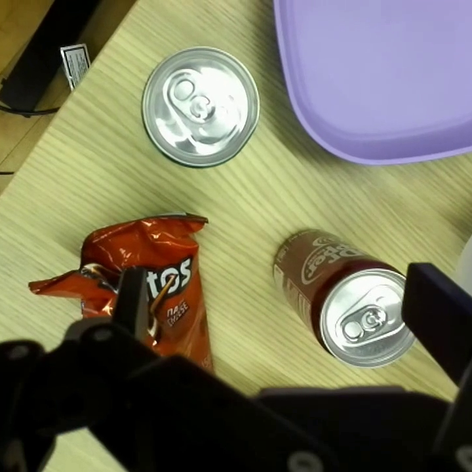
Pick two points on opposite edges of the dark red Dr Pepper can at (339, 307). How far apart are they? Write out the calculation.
Physical size ~ 5.3 cm
Edges: (320, 343), (367, 254)
Size in the image = sqrt((367 - 320)**2 + (343 - 254)**2) = 101 px
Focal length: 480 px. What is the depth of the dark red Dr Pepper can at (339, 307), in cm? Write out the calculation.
Depth = focal length * physical size / size in the image = 480 * 5.3 / 101 = 25.2 cm
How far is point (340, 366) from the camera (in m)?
0.363
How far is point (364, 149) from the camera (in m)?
0.322
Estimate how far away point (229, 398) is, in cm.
8.4
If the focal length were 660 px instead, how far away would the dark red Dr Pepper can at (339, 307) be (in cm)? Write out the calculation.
Depth = focal length * physical size / size in the image = 660 * 5.3 / 101 = 34.6 cm
